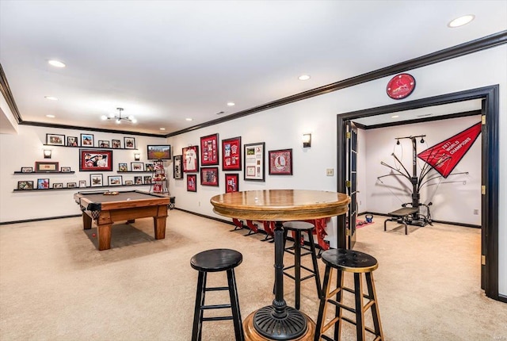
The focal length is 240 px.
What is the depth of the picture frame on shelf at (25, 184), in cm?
593.4
